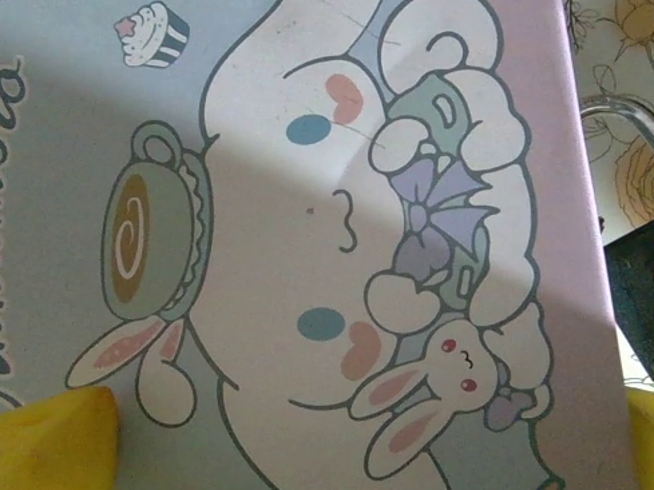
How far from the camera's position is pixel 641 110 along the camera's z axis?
0.155 metres

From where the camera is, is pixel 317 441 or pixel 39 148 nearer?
pixel 317 441

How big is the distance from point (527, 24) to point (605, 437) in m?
0.063

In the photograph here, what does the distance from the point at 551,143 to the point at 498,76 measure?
1.3cm

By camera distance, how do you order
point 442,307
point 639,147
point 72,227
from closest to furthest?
point 442,307 < point 72,227 < point 639,147

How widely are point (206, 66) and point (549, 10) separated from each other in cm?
5.9

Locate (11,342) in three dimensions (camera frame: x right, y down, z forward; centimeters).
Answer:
(-6.1, 1.9, 10.3)

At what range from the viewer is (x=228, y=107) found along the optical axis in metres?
0.091

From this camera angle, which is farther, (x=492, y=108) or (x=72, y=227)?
(x=72, y=227)

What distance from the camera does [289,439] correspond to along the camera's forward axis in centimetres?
8.2

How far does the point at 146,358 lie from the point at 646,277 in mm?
102

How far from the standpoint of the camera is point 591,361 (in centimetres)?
7.2

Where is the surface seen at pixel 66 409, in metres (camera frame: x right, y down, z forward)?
(-0.042, 0.027, 0.086)

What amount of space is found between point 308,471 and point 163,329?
0.034 meters

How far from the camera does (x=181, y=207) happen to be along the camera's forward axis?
3.66 inches

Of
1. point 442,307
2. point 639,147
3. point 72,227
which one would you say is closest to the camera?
point 442,307

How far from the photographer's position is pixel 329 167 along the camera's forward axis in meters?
0.084

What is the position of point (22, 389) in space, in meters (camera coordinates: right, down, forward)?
(-0.057, 0.027, 0.100)

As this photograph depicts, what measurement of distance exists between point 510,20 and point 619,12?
0.110m

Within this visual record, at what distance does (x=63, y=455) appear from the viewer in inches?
3.23

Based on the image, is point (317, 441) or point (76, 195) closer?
point (317, 441)

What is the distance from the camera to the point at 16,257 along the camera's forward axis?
0.105 meters

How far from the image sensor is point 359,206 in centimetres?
8.2
